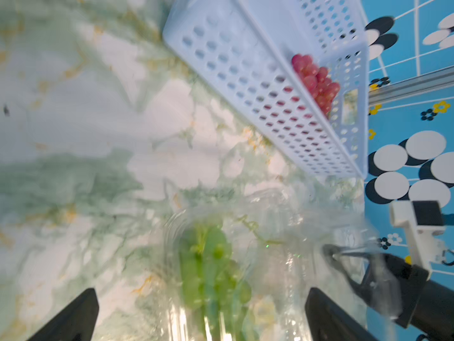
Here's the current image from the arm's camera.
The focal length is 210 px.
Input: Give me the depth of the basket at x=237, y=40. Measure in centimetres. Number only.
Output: 16.3
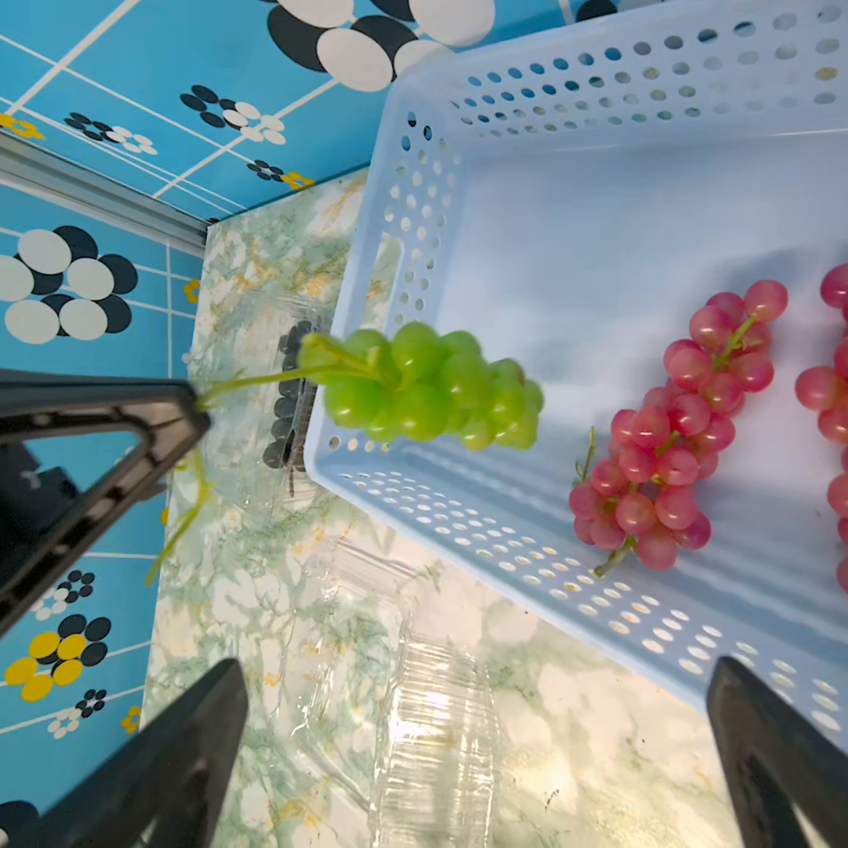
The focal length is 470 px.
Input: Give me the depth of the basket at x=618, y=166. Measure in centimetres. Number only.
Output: 29.0
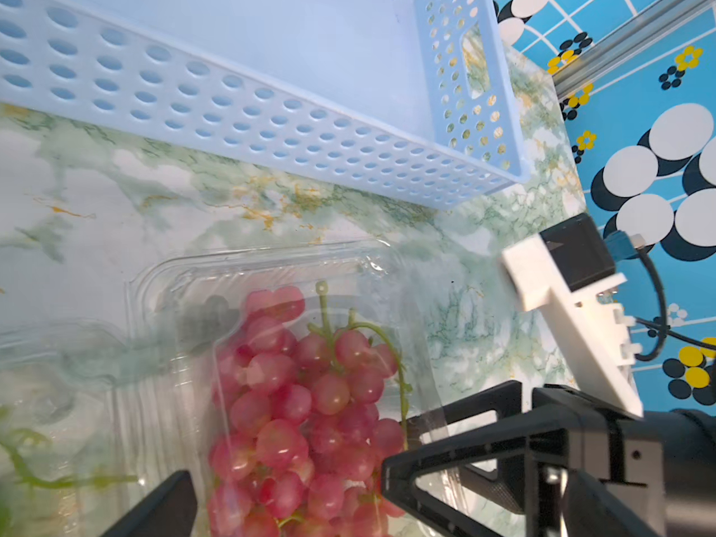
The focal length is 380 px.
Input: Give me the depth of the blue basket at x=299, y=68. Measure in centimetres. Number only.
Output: 28.9
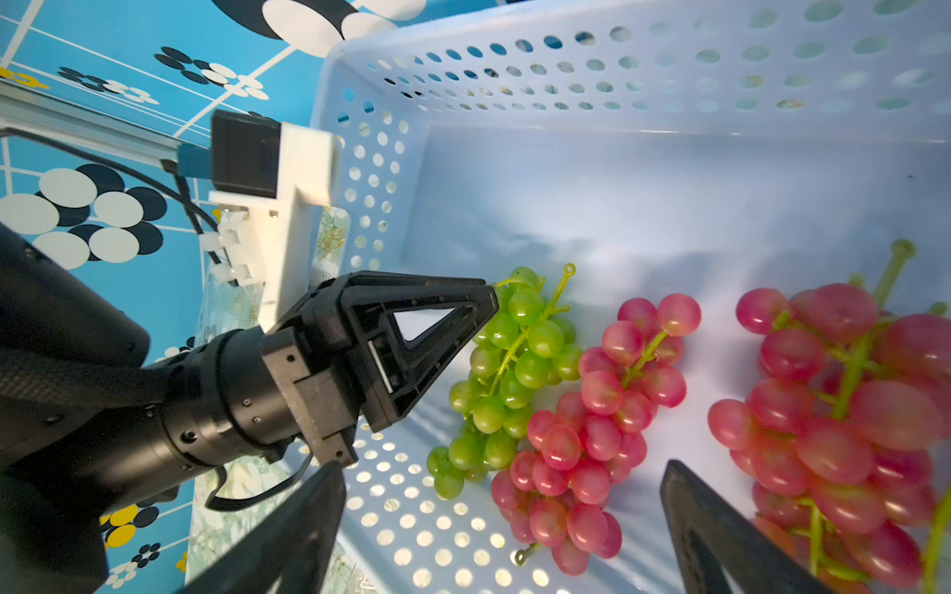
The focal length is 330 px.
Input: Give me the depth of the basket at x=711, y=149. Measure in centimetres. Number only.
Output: 16.1
